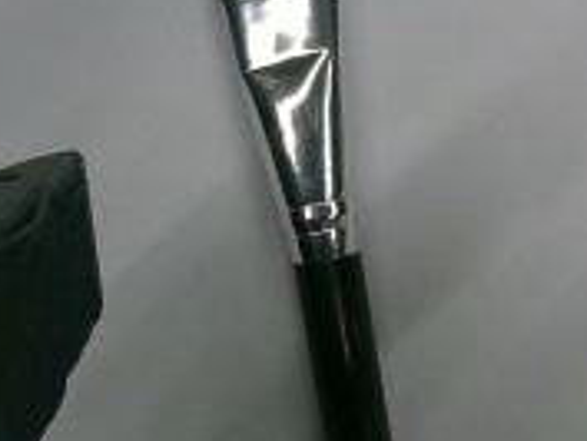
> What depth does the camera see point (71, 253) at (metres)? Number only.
0.095
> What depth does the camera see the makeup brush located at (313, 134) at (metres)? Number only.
0.130
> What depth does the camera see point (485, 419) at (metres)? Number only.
0.140
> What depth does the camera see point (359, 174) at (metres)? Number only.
0.134
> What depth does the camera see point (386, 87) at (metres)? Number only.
0.132
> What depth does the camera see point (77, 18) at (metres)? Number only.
0.130
